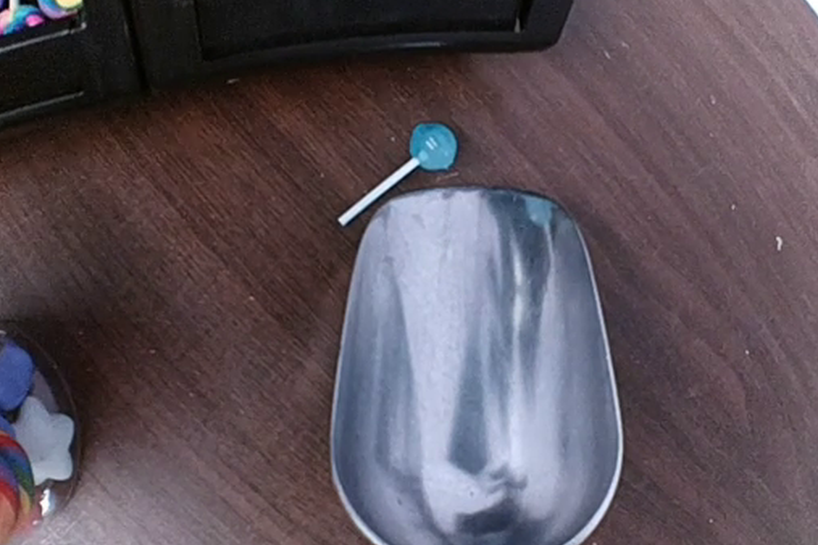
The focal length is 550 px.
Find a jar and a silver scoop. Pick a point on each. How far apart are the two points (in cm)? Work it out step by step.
Jar: at (21, 474), depth ≈ 8.9 cm
Silver scoop: at (478, 431), depth ≈ 11.9 cm
Difference across the image ≈ 10.2 cm
Depth difference = 11.9 − 8.9 = 3.0 cm
Distance = √(difference across the image² + depth difference²) = √(10.2² + 3.0²) = 10.6 cm
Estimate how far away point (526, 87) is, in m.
0.178
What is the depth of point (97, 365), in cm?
12.9
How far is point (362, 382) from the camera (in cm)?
11.4
